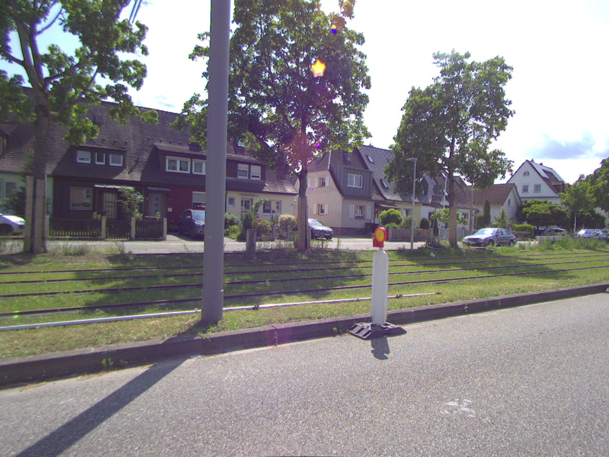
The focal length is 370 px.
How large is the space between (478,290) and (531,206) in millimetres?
52301

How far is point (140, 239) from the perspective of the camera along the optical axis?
1940cm

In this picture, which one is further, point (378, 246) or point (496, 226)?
point (496, 226)

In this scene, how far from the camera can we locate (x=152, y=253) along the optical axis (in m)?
12.9

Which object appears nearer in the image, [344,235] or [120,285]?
[120,285]

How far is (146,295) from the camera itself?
7152 millimetres

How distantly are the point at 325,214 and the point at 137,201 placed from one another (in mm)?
17635

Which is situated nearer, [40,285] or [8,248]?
[40,285]

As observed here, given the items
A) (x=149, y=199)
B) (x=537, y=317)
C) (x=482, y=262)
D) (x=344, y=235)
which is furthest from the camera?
(x=344, y=235)

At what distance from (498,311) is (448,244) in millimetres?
15742

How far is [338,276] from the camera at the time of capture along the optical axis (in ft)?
34.4

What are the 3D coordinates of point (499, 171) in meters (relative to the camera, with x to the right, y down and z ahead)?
(12.62, -3.52, 24.32)

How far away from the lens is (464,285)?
30.9 feet

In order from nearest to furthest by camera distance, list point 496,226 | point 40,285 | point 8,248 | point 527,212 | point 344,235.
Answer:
point 40,285 → point 8,248 → point 344,235 → point 496,226 → point 527,212

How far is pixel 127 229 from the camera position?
2373cm

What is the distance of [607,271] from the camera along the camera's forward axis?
524 inches

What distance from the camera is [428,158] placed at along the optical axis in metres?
21.0

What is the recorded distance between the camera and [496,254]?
65.4ft

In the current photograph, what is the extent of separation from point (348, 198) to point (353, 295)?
2873 cm

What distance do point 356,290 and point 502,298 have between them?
120 inches

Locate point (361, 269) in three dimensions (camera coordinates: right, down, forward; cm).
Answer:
(183, 127, 1204)

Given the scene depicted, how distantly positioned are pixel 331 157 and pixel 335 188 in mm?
4072

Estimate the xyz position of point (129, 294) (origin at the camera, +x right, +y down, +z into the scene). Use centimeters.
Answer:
(-333, 121, 712)
